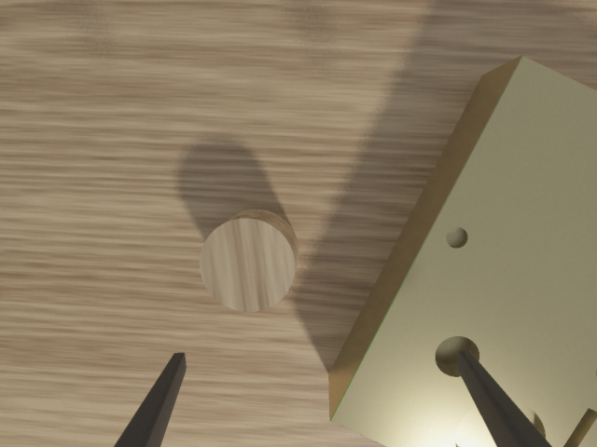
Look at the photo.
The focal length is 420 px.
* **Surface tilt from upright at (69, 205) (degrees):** 90°
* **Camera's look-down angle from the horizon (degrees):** 80°
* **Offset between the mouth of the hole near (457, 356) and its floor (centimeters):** 1.4 centimetres
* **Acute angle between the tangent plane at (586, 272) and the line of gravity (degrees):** 90°
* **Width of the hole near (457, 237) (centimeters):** 1.1 centimetres
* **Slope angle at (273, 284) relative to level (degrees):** 0°
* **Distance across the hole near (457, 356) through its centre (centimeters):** 2.3 centimetres
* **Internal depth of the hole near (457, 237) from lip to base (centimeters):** 0.6 centimetres
